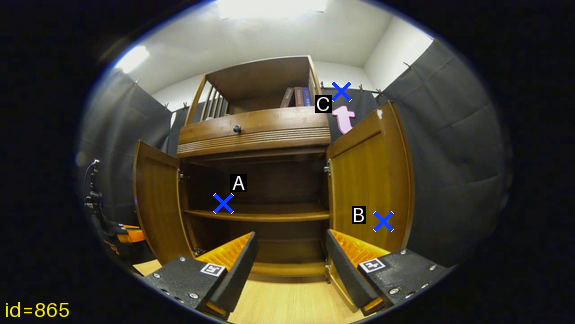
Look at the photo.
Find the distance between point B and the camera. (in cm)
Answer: ~16.6cm
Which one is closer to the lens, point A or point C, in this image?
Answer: point A
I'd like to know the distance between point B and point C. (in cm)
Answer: ~134.1cm
